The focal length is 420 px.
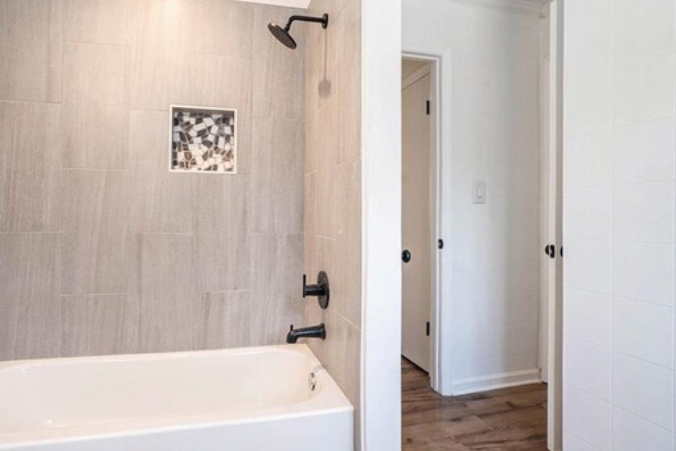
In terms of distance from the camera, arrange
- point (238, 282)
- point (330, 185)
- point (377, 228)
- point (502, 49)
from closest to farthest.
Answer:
point (377, 228), point (330, 185), point (238, 282), point (502, 49)

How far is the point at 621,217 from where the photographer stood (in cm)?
156

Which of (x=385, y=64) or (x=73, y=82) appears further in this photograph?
(x=73, y=82)

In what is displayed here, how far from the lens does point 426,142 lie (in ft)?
9.33

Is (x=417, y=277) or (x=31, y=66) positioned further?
(x=417, y=277)

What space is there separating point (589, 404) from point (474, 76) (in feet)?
6.24

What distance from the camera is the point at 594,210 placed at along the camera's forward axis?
5.47 feet

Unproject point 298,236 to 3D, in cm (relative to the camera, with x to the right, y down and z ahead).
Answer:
(-21, 6, 216)

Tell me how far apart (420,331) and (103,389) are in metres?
2.02

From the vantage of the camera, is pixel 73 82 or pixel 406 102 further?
pixel 406 102

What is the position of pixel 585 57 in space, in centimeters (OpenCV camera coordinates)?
(99, -67, 172)

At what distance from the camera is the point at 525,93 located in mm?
2777

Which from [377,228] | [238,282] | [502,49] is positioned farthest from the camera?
[502,49]

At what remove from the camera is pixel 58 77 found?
1.81 m

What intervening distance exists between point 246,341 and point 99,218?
92 centimetres

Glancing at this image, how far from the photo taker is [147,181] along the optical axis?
1931 mm

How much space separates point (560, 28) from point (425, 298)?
69.9 inches

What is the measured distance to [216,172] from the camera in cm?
203

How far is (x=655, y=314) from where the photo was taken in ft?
4.77

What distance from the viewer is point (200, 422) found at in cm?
130

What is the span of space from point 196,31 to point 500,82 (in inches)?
73.6

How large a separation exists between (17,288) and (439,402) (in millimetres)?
2291

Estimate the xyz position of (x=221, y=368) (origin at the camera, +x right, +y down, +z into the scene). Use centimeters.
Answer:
(-56, 68, 195)
